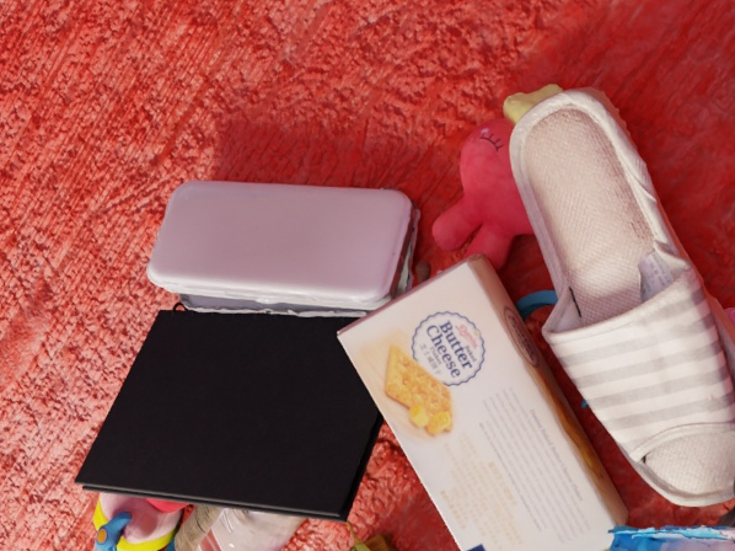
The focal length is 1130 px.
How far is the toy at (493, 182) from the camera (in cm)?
75.5
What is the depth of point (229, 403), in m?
0.818
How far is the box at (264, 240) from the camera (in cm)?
82.9
